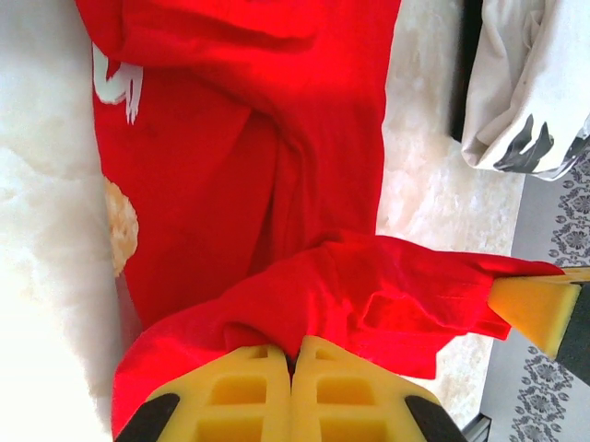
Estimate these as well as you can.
> Of the point at (63, 169) and the point at (277, 115), is the latter farther from the camera? Reply YES or NO.
YES
> Work out how far the point at (143, 66) is from the point at (68, 374). I need it in metres. Just the number.
0.152
> need distance the point at (277, 115) to the point at (63, 169)
I need it in metres. Just the number.
0.113
